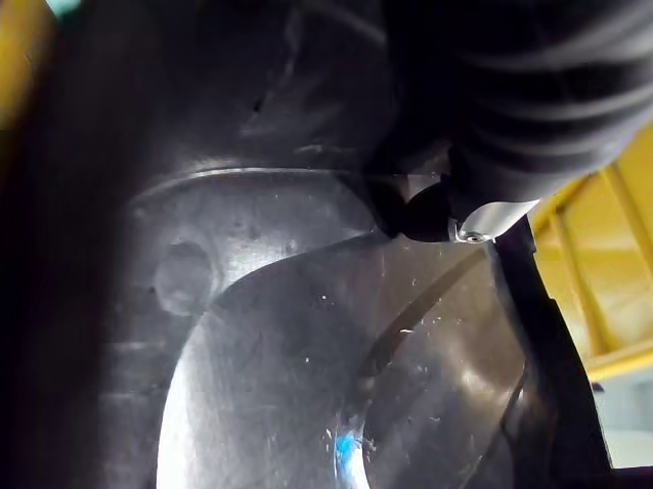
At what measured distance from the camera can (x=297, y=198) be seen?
89 mm

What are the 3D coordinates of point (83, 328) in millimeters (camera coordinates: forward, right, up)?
(62, -48, -17)

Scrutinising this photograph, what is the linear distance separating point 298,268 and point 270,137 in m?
0.035

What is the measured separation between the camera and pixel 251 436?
68mm

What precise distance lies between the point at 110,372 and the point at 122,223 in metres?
0.031

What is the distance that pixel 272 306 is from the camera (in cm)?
8.1

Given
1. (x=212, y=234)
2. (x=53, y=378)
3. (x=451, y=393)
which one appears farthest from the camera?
(x=451, y=393)

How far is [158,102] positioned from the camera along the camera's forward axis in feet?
0.206

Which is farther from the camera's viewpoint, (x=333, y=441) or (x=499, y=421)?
(x=499, y=421)

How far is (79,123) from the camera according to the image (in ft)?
0.204

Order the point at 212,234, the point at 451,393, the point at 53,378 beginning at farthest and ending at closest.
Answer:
1. the point at 451,393
2. the point at 212,234
3. the point at 53,378

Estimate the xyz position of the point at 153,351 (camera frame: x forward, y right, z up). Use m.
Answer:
(0.067, -0.037, -0.023)

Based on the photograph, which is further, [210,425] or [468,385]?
[468,385]

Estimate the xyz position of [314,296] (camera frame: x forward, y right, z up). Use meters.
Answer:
(0.088, -0.003, -0.015)

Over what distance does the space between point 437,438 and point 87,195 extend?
11.2 centimetres

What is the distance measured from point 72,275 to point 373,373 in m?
0.078

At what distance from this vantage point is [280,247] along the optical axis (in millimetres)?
84

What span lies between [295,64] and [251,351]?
6.4 cm

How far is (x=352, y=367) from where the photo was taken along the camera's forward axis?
8.8cm

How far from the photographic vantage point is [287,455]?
2.78 inches

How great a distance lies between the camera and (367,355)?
3.62 inches

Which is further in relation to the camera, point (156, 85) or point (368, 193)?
point (368, 193)

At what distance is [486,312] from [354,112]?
0.095m
